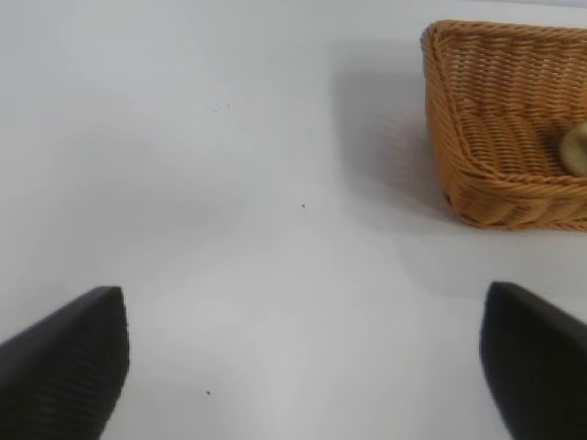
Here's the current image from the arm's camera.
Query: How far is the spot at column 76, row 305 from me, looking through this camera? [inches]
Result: Roughly 4 inches.
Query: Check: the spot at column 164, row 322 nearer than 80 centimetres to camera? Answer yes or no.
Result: Yes.
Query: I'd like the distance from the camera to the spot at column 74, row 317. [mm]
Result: Roughly 102 millimetres.
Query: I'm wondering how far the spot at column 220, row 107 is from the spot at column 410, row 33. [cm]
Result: Roughly 25 centimetres.
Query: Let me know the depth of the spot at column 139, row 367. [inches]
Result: Roughly 15 inches.
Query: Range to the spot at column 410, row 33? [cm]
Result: Roughly 62 centimetres.
